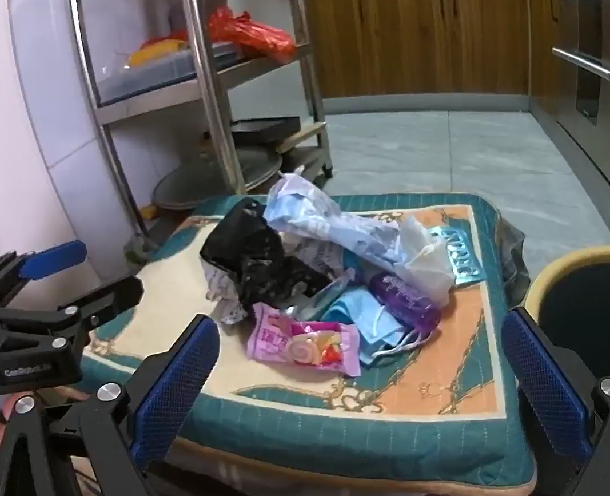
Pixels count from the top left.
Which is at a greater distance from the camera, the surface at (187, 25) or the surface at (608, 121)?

surface at (608, 121)

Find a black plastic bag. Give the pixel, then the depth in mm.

(257, 253), 363 millimetres

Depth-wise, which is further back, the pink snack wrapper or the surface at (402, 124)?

surface at (402, 124)

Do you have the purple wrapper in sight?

yes

